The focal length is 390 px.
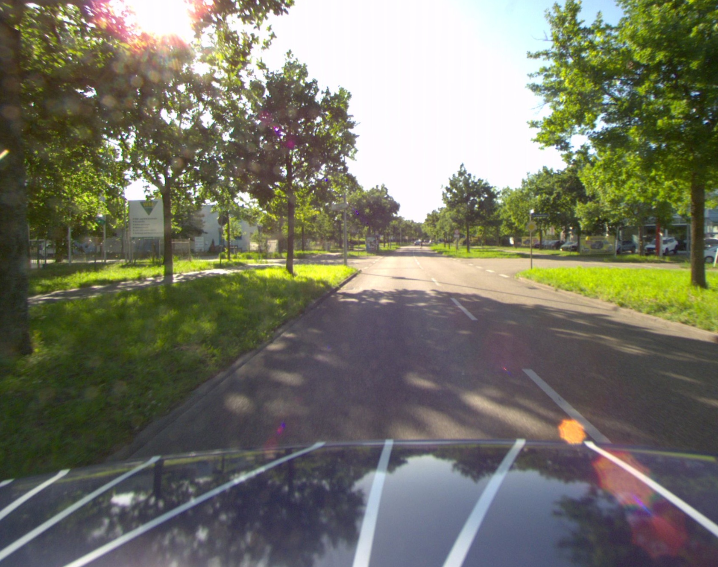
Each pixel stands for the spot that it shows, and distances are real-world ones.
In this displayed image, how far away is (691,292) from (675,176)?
3.21 m

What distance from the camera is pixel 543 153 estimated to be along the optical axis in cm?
1089

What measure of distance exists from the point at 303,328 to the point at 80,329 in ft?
12.4

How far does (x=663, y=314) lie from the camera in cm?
765

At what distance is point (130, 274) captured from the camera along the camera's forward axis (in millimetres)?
18479

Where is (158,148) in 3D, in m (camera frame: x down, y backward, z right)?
(-2.41, -6.99, -3.51)

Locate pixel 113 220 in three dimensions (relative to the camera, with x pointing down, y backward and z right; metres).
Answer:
(-5.35, -33.55, -20.03)

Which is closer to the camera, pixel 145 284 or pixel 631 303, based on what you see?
pixel 631 303

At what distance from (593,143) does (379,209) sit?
43757mm

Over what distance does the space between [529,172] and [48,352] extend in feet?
181

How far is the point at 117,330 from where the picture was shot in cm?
737

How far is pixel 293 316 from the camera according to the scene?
8.70 meters

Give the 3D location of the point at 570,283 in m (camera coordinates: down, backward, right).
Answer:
(0.00, -11.93, 6.80)

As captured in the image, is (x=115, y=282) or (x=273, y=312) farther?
(x=115, y=282)

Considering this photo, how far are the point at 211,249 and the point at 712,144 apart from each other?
5207cm

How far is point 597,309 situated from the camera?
9.30 metres

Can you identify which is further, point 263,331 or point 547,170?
point 547,170

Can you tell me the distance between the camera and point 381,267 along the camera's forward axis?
25.2 m

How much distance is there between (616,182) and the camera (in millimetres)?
8960

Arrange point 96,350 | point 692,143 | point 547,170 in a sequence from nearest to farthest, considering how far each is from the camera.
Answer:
point 96,350, point 692,143, point 547,170

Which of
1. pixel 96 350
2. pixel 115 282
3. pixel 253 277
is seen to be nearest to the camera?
pixel 96 350

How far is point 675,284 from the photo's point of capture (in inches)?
444

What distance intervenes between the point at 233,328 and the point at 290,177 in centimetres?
1020
